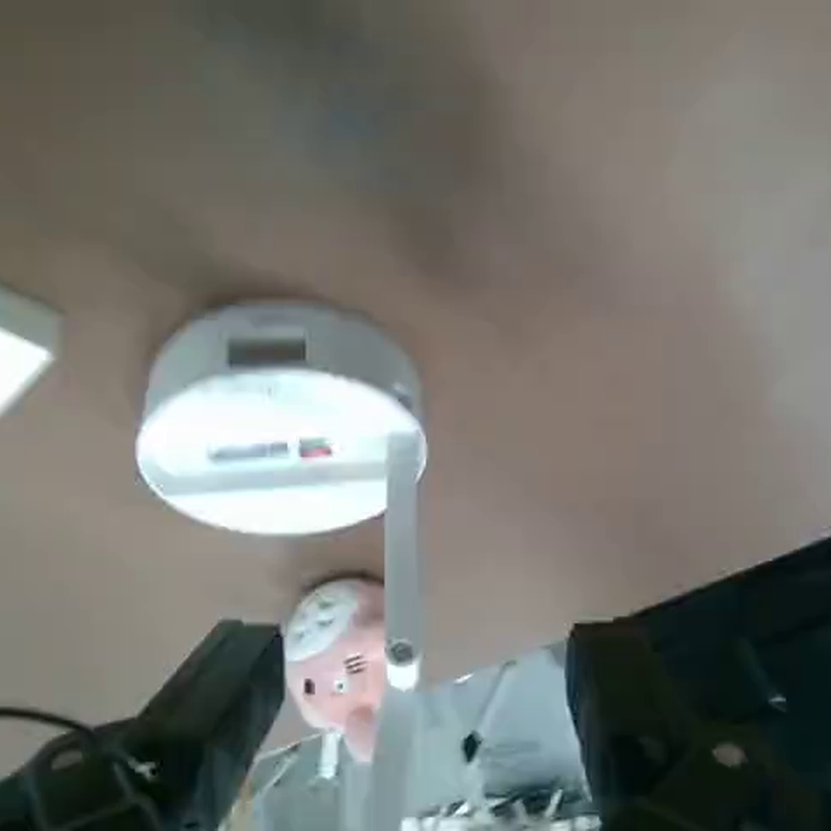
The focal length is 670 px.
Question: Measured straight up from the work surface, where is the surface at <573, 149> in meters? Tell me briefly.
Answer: The surface at <573, 149> is 0.000 m above the work surface.

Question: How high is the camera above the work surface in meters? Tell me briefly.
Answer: The camera is 0.205 m above the work surface.

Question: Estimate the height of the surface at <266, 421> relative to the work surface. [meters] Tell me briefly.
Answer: The surface at <266, 421> is 0.036 m above the work surface.

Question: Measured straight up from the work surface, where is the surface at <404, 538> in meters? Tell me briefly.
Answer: Relative to the work surface, the height of the surface at <404, 538> is 0.085 m.

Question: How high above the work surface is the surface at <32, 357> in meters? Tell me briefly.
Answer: The surface at <32, 357> is 0.018 m above the work surface.

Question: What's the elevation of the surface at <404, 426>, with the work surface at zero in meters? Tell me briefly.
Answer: The surface at <404, 426> is 0.038 m above the work surface.

